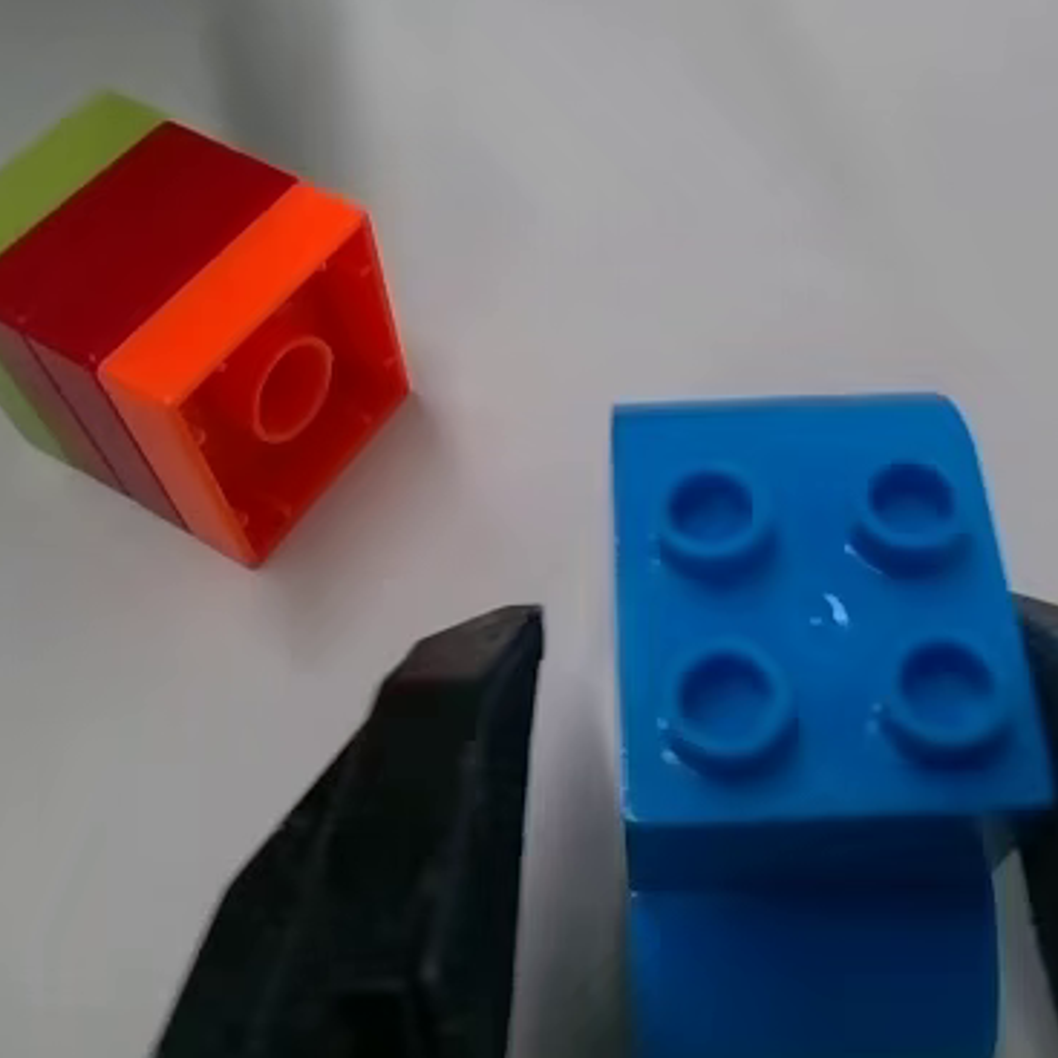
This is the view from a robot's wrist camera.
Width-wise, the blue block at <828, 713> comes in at 30 millimetres.
